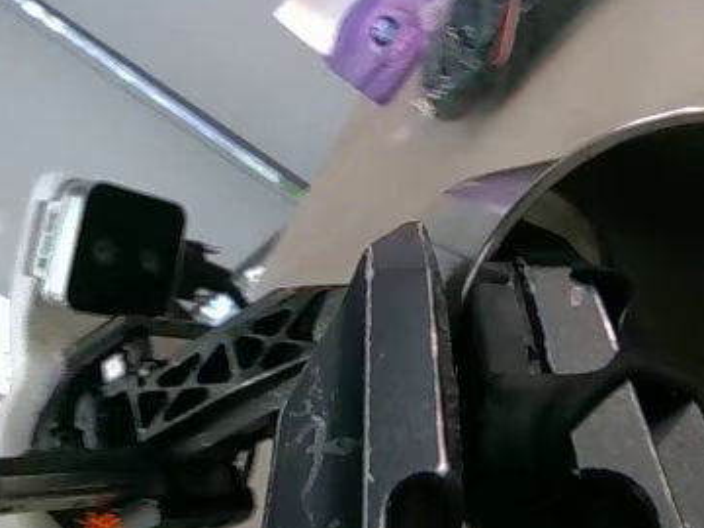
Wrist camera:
Q: Tell me how far into the scene the spot at pixel (374, 38) sits, measured from the camera. In millimeters, please.
A: Roughly 621 mm
Q: Checking: how far is the spot at pixel (589, 290) from my camera right now? In millimeters, please.
A: Roughly 75 mm
Q: Measure how far the spot at pixel (589, 290) and the spot at pixel (171, 511) are from each other. In millimeters, please.
A: Roughly 145 mm
Q: Which has the larger distance to the camera, the spot at pixel (171, 511) or the spot at pixel (489, 278)?
A: The spot at pixel (171, 511)
Q: Which has more distance from the camera: the spot at pixel (513, 388) or the spot at pixel (87, 485)?
A: The spot at pixel (87, 485)
Q: What's the camera's distance to the spot at pixel (45, 372)? In millimeters, please.
A: Roughly 219 mm
Q: Estimate the real-world distance between the spot at pixel (87, 485) and the spot at pixel (489, 278). In millimeters, please.
A: Roughly 136 mm
